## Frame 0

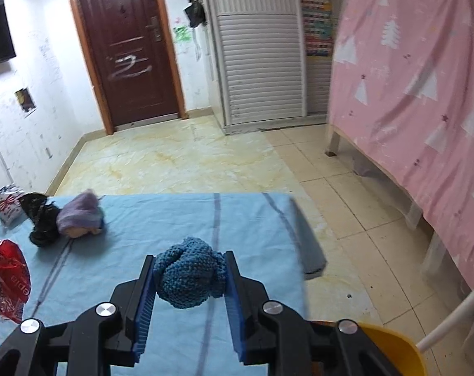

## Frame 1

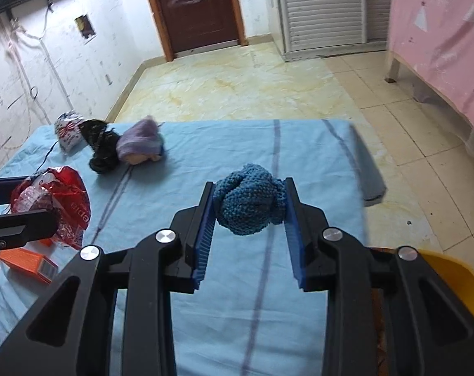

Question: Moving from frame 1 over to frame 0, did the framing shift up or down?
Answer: up

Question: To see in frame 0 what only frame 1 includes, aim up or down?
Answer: down

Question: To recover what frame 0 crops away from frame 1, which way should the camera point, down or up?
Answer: down

